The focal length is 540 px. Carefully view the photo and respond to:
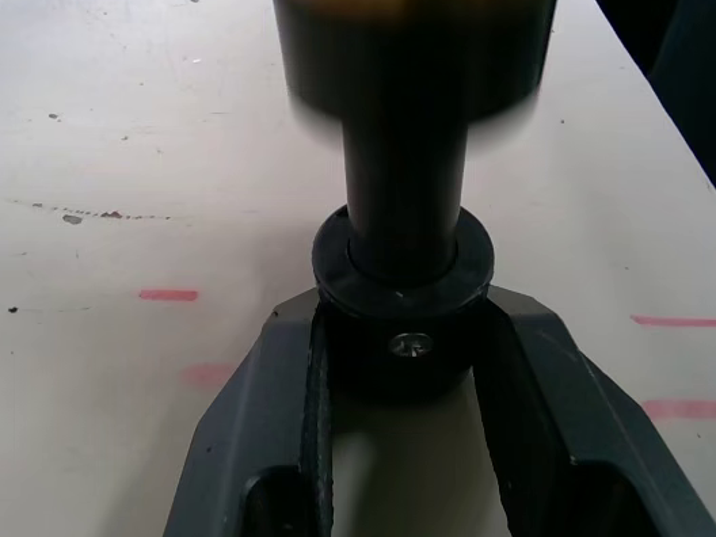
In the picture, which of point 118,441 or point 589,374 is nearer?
point 589,374

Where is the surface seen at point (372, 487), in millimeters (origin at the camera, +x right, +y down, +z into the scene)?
(2, 35, 87)

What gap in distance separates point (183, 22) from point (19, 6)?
0.055 meters

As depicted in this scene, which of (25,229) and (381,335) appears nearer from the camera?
(381,335)

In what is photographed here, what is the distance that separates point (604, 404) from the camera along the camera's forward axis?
65 millimetres

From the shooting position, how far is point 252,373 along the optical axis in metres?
0.070

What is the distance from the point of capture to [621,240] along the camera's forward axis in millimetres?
128

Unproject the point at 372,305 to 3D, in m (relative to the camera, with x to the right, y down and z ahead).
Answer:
(0.002, 0.005, 0.078)

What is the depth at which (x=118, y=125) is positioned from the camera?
0.138m

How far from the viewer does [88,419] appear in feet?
0.297

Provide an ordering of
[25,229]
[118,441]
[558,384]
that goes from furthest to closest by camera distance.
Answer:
[25,229], [118,441], [558,384]

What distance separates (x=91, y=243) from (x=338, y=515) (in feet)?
0.249

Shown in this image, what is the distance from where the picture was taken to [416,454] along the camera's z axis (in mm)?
91

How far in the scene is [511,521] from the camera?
7.3 cm

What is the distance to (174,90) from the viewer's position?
150 millimetres

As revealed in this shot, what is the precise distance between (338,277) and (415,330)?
0.046 ft

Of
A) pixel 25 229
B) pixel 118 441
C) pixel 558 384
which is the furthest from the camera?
pixel 25 229

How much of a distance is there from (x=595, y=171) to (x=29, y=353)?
0.460 ft

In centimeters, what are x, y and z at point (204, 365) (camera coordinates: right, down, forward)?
(-2.8, 1.8, 9.9)

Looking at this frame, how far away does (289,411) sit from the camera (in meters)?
0.063

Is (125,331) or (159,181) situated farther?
(159,181)

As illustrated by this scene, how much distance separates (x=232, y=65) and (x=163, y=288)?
8.4 centimetres

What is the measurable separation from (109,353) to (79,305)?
0.013m
